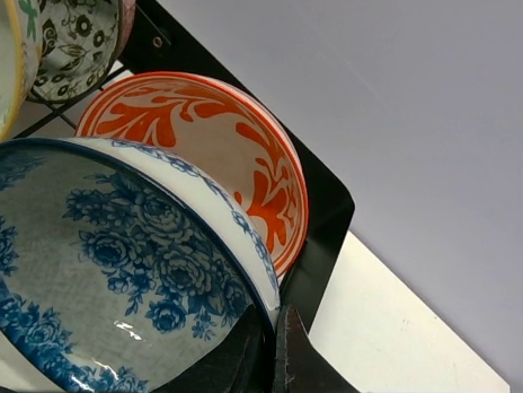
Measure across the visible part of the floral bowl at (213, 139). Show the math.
Actual size ~ 9.7 cm
Edges: (116, 83), (308, 216)
Apparent size = sqrt((308 - 116)**2 + (216 - 83)**2) = 234 px
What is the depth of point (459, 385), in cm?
39.6
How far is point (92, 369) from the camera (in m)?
0.183
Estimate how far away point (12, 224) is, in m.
0.160
